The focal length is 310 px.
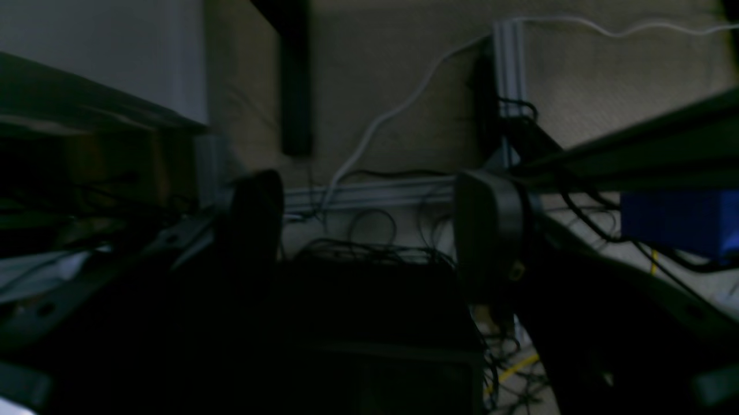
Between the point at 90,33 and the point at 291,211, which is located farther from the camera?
the point at 291,211

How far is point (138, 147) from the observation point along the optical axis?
0.867 metres

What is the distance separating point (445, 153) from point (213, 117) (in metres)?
0.641

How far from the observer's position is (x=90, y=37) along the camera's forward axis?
52.2 cm

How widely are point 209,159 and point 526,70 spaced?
0.810 metres

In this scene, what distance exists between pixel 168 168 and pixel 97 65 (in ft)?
1.150

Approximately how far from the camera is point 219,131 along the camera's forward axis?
86.8 centimetres

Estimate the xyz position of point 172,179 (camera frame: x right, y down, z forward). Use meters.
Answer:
(-0.550, -0.085, 0.846)

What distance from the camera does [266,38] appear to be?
82.7 centimetres

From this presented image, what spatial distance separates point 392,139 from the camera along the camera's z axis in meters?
0.777

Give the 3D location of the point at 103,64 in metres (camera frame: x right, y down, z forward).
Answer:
(-0.482, -0.260, 0.547)

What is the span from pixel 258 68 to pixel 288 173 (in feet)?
0.954

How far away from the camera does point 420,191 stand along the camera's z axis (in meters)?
0.764

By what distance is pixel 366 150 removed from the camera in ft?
2.597

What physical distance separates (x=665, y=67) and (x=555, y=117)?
241mm

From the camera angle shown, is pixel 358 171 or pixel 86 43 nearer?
pixel 86 43

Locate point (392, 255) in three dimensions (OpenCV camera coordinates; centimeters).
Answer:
(4.1, 11.1, 78.0)

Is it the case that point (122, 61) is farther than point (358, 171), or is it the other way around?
point (358, 171)

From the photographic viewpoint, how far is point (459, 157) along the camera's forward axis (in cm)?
74.8

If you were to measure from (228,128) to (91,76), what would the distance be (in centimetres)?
34.5

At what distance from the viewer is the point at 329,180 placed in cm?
81.3
